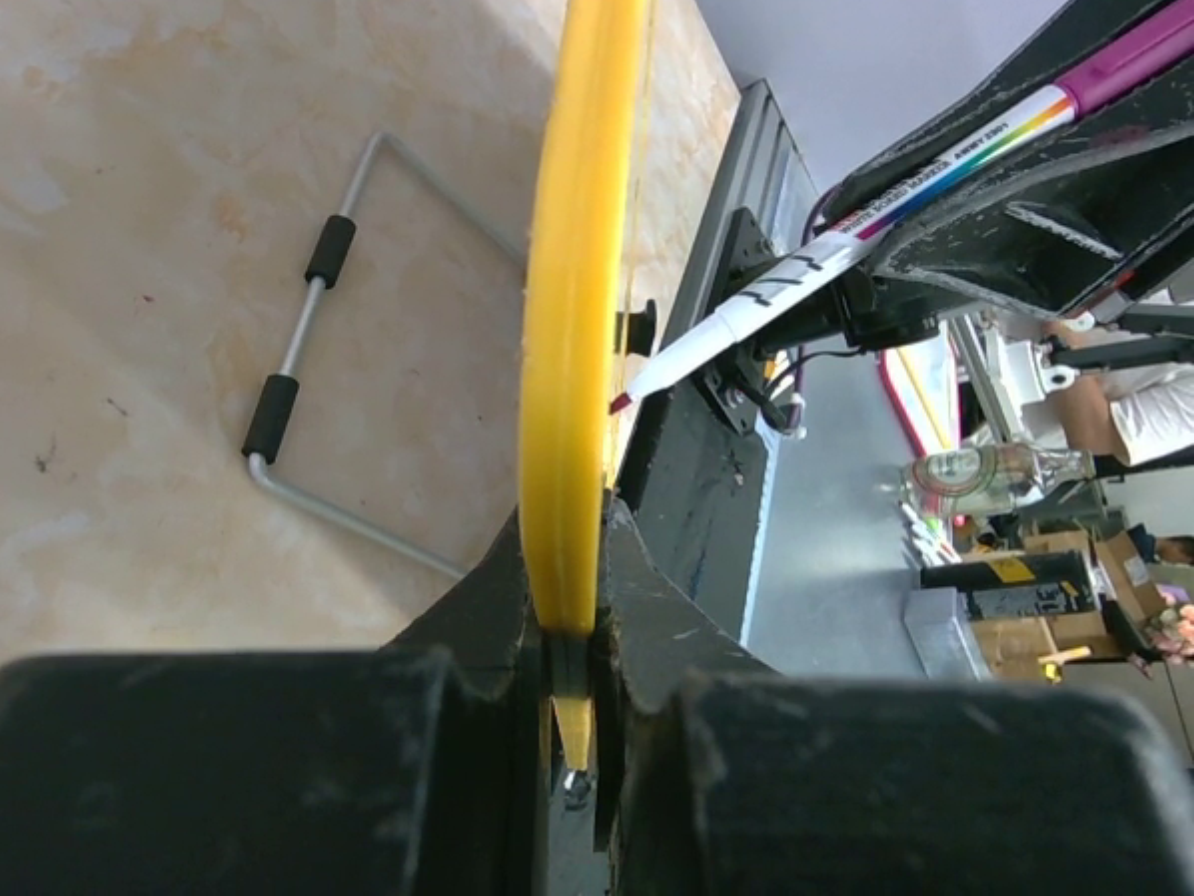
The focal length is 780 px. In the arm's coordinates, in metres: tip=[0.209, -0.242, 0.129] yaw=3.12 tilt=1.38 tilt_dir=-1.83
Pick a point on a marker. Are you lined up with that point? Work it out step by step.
Marker: pixel (1161, 38)
Going straight down, the gripper lands at: (243, 588)
Gap right in the picture ≈ 0.070 m
Gap up in the picture ≈ 0.106 m
Picture right, in the arm's axes = (cos(yaw), sin(yaw)) = (cos(3.12), sin(3.12)) = (-1.000, 0.022)
Picture up, in the arm's axes = (-sin(yaw), cos(yaw)) = (-0.022, -1.000)
Move = gap right × picture right + gap up × picture up = 0.070 × (-1.000, 0.022) + 0.106 × (-0.022, -1.000) = (-0.072, -0.104) m
Goal = tip + move = (0.209, -0.242) + (-0.072, -0.104) = (0.137, -0.346) m
Distance to move = √((-0.072)² + (-0.104)²) = 0.126 m
Lined up (within 0.02 m)? 0.126 ≥ 0.02, so no
